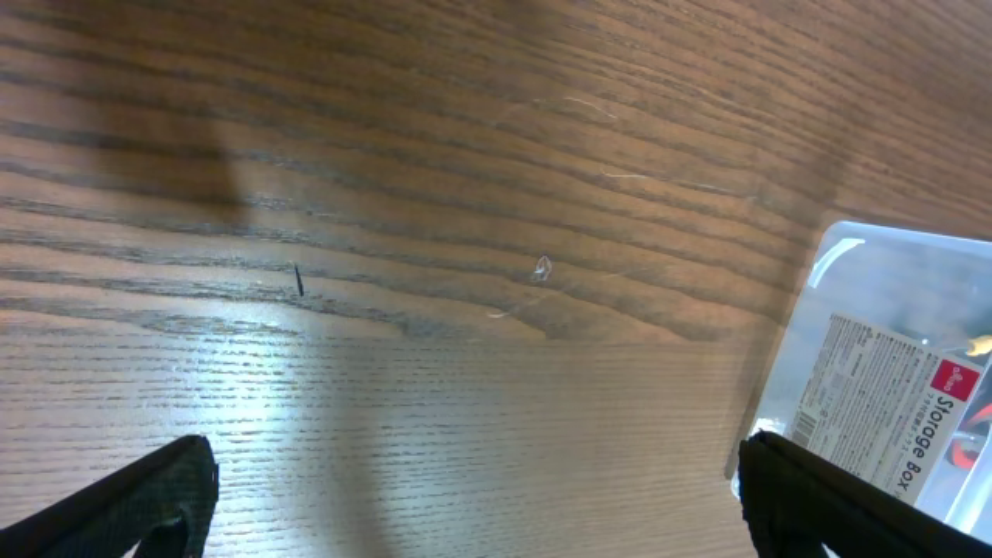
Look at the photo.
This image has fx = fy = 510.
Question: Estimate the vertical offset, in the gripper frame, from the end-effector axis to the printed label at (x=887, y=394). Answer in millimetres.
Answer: The gripper should go 63 millimetres down.

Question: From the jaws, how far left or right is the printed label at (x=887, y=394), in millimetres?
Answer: Maybe 164 millimetres to the right.

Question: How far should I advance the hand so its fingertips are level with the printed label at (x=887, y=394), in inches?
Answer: The printed label at (x=887, y=394) is 3.8 inches ahead.

